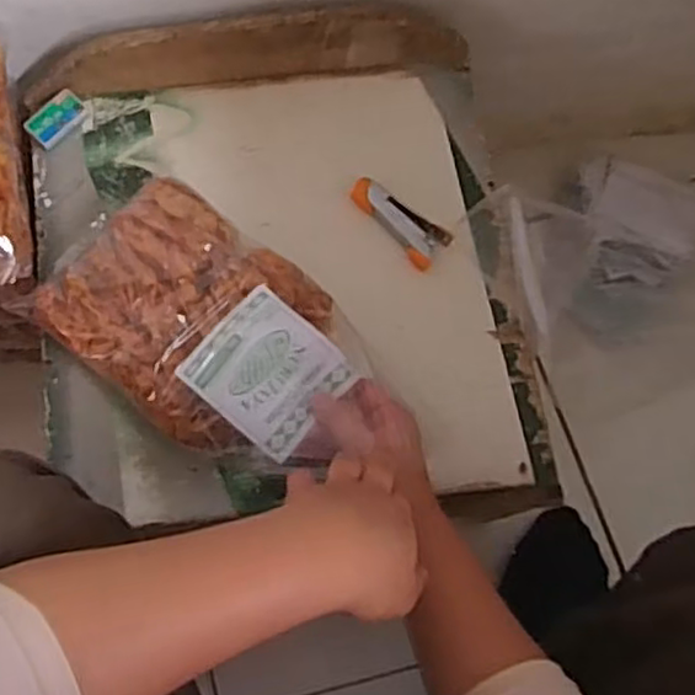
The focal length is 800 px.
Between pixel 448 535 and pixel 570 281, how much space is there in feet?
1.317

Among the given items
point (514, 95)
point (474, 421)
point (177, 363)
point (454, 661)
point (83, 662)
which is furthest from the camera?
point (514, 95)

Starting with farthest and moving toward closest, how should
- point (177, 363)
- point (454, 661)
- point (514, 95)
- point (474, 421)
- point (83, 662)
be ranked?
point (514, 95) → point (474, 421) → point (177, 363) → point (454, 661) → point (83, 662)

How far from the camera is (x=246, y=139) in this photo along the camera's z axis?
2.305 feet

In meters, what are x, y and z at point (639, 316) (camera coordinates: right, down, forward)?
(0.277, -0.031, 0.843)

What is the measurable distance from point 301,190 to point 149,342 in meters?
0.198

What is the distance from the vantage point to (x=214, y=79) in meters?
0.673

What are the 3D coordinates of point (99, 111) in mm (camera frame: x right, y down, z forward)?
(-220, -209, 680)

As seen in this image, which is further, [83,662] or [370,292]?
[370,292]

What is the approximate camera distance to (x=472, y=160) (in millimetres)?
719

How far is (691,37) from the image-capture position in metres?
0.860

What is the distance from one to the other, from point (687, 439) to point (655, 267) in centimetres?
17.4

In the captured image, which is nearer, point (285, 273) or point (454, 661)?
point (454, 661)

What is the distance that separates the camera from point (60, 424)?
0.612 m

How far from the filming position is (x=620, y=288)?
0.876 m

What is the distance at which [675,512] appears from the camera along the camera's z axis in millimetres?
807

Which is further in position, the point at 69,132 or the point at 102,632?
the point at 69,132

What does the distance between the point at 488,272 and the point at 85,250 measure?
337 mm

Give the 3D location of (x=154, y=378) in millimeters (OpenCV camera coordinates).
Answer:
(-145, 23, 585)

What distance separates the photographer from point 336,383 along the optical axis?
1.956 feet

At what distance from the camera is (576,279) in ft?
2.810

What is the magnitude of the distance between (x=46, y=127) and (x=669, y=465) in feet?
2.136

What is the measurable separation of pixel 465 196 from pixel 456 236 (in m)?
0.053
